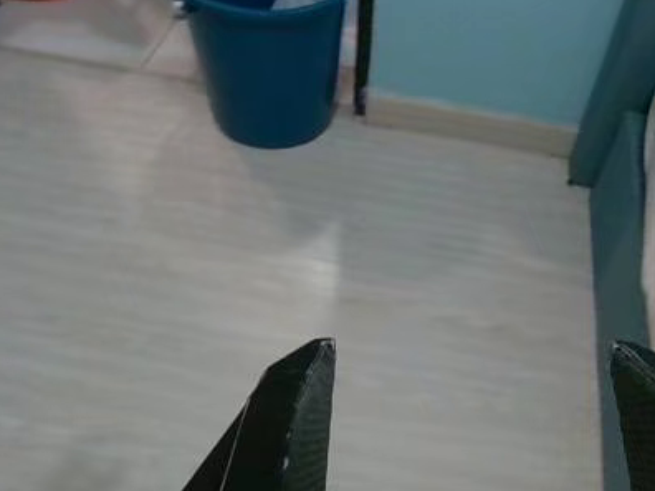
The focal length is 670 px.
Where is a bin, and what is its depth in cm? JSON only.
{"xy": [270, 61], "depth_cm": 104.5}
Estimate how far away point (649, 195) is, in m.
0.91
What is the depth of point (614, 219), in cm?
105.1
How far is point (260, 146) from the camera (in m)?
1.21
